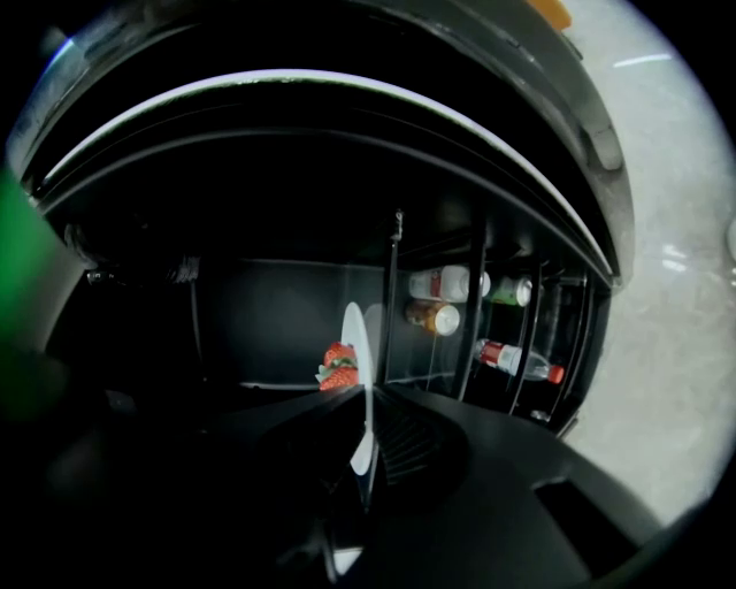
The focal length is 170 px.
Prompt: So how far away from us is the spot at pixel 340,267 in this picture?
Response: 327 millimeters

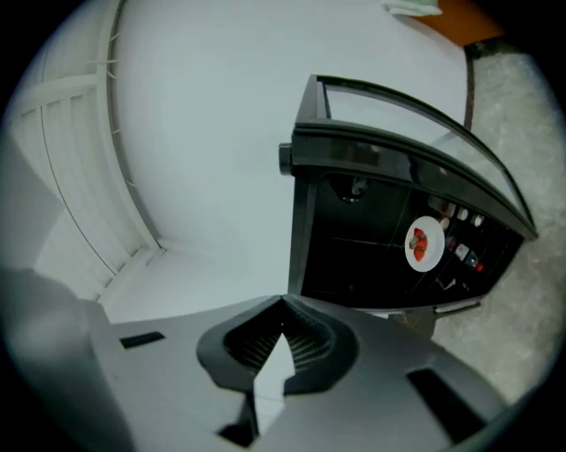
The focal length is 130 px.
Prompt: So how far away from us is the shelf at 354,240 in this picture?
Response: 518 millimeters

